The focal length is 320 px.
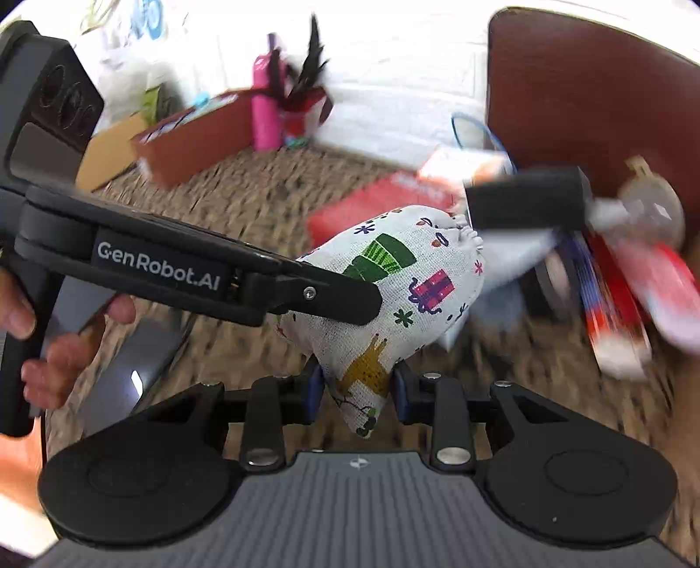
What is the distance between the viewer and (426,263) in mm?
135

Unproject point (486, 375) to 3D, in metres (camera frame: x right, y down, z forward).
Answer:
(0.093, 0.067, 0.219)

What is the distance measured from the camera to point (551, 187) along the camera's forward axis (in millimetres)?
193

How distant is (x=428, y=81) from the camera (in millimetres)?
385

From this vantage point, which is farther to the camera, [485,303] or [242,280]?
[485,303]

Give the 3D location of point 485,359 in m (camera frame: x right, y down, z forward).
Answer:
(0.095, 0.058, 0.228)

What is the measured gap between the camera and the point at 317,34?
1.430 feet

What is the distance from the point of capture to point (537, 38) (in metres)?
0.242

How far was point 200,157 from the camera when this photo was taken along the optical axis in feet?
1.769

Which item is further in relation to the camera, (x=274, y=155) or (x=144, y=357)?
(x=274, y=155)

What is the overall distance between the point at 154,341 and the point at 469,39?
19.47 inches

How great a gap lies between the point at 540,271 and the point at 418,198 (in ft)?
0.483

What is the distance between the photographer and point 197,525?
0.120 feet

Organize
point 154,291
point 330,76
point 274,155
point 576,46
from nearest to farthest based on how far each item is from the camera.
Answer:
1. point 154,291
2. point 576,46
3. point 330,76
4. point 274,155

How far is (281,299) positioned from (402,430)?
0.478ft

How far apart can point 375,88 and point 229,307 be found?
0.479 meters

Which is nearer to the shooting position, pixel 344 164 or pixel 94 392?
pixel 94 392

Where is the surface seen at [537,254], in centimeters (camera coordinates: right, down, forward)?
(12.4, -2.0, 20.4)

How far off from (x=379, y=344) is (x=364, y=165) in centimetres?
42.2

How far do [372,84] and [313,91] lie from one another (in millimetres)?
99

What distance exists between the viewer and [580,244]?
26.3 cm

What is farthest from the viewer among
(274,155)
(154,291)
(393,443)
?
(274,155)

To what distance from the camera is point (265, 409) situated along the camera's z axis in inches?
2.97
